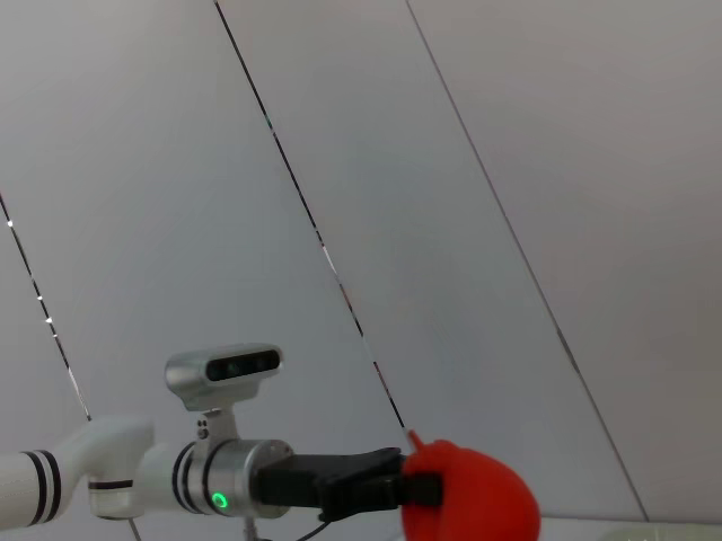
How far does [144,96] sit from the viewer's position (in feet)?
3.313

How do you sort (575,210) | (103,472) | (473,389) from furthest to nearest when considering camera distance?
1. (473,389)
2. (575,210)
3. (103,472)

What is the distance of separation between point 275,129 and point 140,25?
247 mm

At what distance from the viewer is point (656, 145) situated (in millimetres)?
574

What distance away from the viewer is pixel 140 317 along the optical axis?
0.942 meters

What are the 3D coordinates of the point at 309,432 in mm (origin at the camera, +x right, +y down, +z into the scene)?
(-87, 235, 1004)

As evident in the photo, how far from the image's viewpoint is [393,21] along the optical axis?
2.620ft

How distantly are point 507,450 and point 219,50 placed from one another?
2.411 ft

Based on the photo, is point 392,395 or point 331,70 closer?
point 331,70

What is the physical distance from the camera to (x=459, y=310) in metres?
0.855

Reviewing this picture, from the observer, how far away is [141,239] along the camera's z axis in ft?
3.161

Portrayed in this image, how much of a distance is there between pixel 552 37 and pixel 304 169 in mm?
520

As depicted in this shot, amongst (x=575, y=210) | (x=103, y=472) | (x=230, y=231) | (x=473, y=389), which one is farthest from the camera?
(x=230, y=231)

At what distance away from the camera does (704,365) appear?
598 mm

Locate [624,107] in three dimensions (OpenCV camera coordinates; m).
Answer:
(0.218, -0.141, 0.588)

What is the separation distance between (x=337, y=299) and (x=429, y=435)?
24.9 cm

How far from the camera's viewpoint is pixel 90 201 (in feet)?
3.105

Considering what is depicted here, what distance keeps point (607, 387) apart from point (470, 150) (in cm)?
28.8

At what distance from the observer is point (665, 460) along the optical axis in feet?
2.180

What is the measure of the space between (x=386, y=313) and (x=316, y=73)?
1.170ft

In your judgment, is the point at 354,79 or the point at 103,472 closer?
the point at 103,472

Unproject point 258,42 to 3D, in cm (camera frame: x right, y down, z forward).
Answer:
(-17.0, -35.6, 106.3)

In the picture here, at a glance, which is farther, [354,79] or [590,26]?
[354,79]
